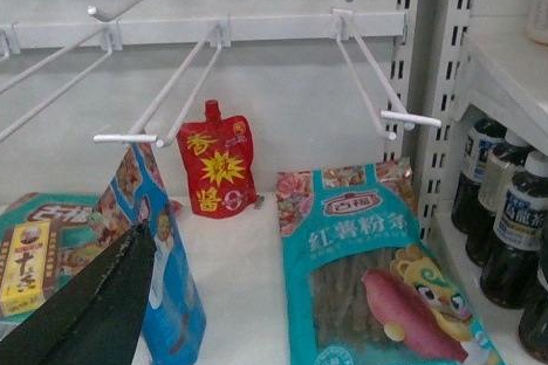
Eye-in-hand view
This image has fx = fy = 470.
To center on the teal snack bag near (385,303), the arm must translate right.
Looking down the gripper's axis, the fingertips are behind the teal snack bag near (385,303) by 9.6 in.
